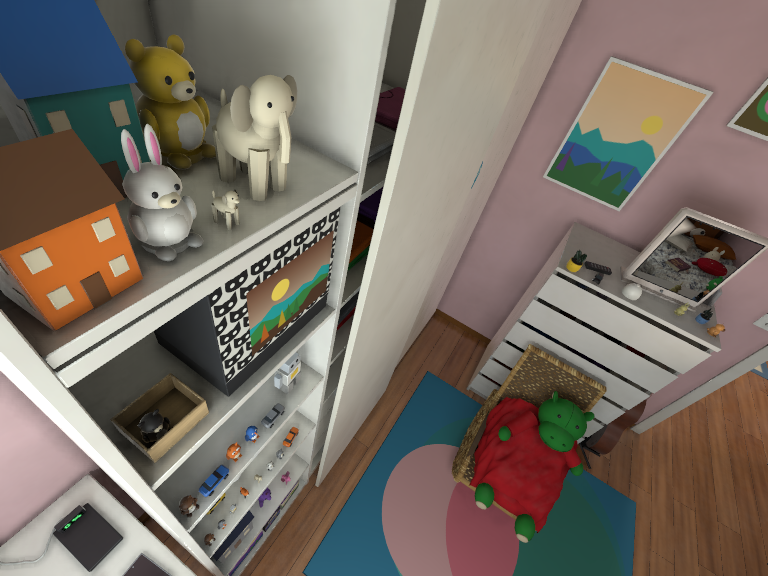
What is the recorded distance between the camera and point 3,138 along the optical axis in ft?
1.681

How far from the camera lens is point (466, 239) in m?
2.312

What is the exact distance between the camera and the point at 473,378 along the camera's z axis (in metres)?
2.480

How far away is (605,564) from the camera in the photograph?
1.971m

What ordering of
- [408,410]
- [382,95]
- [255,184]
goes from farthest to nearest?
[408,410], [382,95], [255,184]

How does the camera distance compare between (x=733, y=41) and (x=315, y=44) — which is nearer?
(x=315, y=44)

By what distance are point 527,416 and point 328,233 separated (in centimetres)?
160.5

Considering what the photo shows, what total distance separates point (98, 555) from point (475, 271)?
2.280 m

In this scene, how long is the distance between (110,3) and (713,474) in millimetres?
3727

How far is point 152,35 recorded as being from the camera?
0.717 m

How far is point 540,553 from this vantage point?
76.52 inches

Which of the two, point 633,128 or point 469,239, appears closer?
point 633,128

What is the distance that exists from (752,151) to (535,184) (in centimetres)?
85.9

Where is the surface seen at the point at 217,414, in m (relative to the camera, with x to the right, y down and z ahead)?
(-0.311, 0.236, 0.685)

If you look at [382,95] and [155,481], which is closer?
[155,481]

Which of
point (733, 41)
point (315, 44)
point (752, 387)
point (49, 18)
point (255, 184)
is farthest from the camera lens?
point (752, 387)

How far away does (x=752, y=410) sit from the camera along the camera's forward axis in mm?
2966

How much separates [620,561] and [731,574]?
692mm

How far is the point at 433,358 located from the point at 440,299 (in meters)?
0.464

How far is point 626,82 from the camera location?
159.0cm

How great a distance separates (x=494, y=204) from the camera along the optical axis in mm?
2221

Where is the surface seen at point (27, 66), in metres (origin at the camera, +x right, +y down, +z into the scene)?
(-0.336, -0.209, 0.346)

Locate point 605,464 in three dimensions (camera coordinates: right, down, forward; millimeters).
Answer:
(1437, 1145, 2377)
